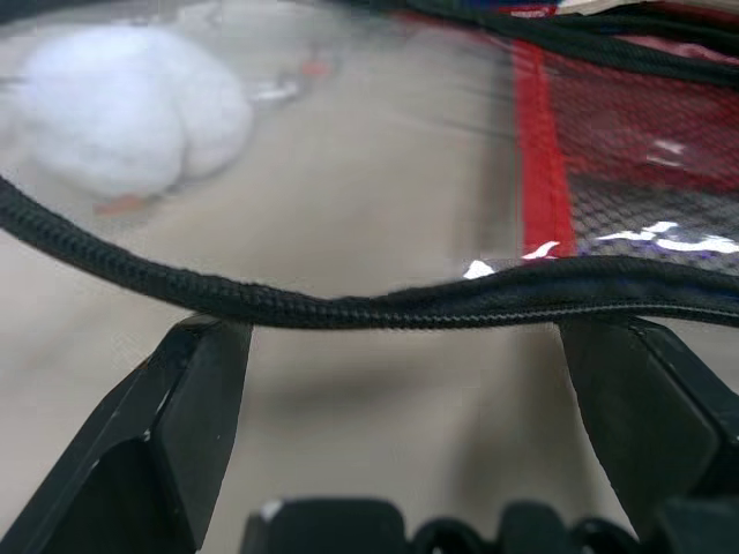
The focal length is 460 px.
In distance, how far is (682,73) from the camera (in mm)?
173

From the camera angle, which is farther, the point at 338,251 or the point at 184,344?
the point at 338,251

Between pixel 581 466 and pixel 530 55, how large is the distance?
0.167 m

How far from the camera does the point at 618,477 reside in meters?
0.076

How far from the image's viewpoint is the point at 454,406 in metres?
0.102

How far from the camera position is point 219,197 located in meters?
0.155

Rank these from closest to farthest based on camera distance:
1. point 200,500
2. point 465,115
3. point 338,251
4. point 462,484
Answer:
1. point 200,500
2. point 462,484
3. point 338,251
4. point 465,115

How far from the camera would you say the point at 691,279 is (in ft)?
0.265

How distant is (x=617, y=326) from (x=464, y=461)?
0.140 feet

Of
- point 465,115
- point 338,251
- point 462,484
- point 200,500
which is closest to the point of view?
point 200,500

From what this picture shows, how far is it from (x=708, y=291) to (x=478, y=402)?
0.050 metres

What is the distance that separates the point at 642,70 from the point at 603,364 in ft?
0.489

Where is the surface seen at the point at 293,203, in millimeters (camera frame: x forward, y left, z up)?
(150, 26, 25)

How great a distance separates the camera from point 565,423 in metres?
0.101

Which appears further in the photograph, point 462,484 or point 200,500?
point 462,484

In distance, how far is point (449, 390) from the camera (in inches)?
4.12

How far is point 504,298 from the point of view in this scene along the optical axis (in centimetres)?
7.5

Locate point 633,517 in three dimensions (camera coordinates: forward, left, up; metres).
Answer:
(0.073, -0.042, -0.038)

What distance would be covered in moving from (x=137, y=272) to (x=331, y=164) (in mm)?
103

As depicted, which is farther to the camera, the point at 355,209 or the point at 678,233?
the point at 355,209

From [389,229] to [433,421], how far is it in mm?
61

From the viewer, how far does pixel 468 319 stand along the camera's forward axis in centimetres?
7.3

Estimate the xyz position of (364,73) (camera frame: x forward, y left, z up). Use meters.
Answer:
(0.204, 0.003, 0.094)
